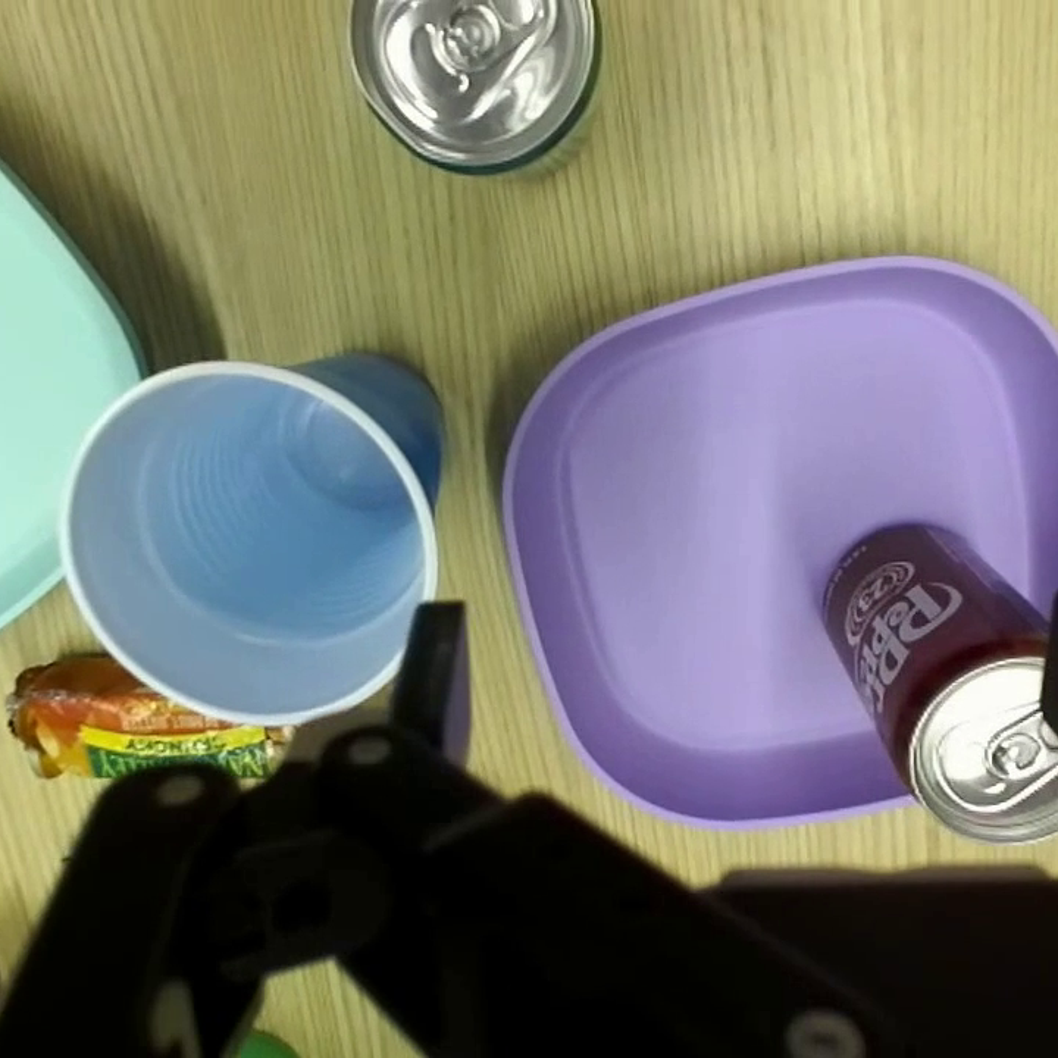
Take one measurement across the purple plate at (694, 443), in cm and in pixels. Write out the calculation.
True size ≈ 18.9 cm
Opposite edges: (754, 281), (869, 812)
Size in the image = √((869 − 754)² + (812 − 281)²) = 543 px
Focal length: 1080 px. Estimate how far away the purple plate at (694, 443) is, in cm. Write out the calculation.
Distance = focal length × true size ÷ size in the image = 1080 × 18.9 ÷ 543 = 37.6 cm
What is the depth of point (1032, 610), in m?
0.292
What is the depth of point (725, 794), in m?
0.395
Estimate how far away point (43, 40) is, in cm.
33.5
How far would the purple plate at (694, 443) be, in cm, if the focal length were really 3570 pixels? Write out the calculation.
Distance = focal length × true size ÷ size in the image = 3570 × 18.9 ÷ 543 = 124.3 cm
